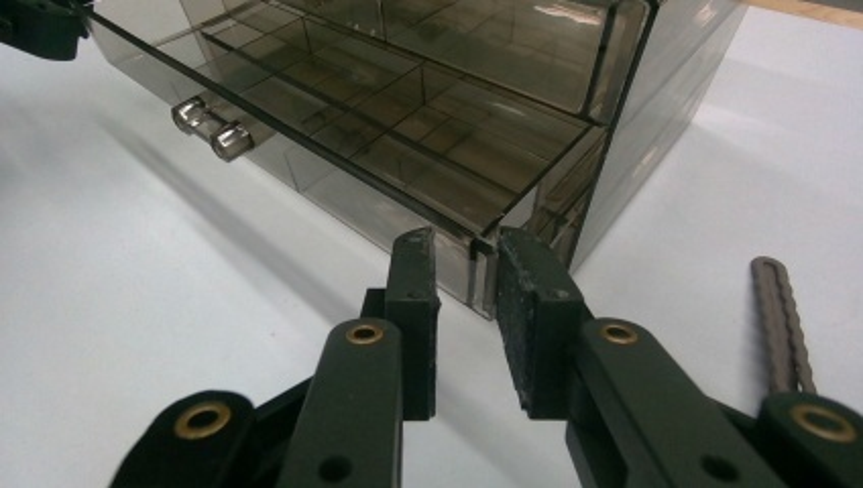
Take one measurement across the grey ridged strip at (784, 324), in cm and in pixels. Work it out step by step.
Real span ≈ 1.2 cm
Opposite edges: (761, 328), (799, 323)
Span in the image = √((799 - 761)² + (328 - 323)²) = 38 px
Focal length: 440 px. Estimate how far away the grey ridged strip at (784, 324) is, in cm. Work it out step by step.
Depth = focal length · real span / span in the image = 440 · 1.2 / 38 = 13.9 cm
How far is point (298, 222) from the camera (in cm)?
19.5
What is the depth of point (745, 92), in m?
0.237
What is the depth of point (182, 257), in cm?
18.6
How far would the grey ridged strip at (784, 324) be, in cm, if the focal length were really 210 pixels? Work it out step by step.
Depth = focal length · real span / span in the image = 210 · 1.2 / 38 = 6.6 cm
